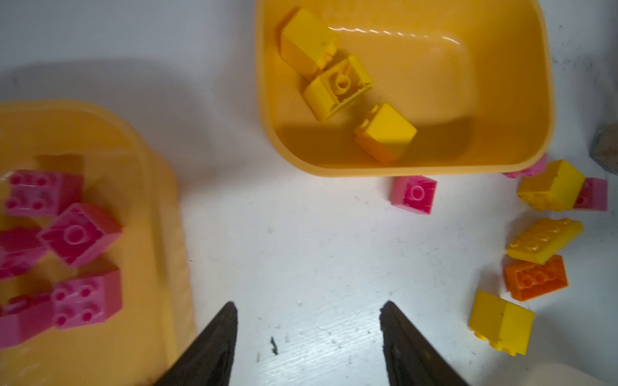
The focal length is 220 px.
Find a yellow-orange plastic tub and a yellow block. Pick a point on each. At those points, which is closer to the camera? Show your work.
Yellow-orange plastic tub: pixel (455, 60), depth: about 24.2 cm
Yellow block: pixel (385, 133), depth: about 19.2 cm
Compare the depths: 19.2 < 24.2
Closer: yellow block
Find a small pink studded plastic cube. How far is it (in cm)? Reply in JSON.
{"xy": [413, 192], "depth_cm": 20.9}
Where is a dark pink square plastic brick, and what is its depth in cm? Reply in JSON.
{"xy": [87, 298], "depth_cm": 15.6}
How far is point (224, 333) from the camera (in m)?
0.081
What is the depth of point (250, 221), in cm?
20.3
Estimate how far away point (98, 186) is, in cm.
18.3
